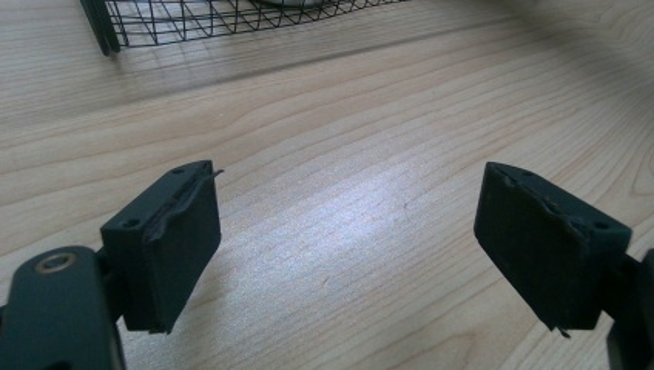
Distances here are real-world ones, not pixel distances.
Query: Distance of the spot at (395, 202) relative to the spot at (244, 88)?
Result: 9.2 cm
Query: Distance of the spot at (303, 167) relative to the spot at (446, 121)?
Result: 8.9 cm
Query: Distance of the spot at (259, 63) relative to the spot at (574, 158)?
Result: 18.5 cm
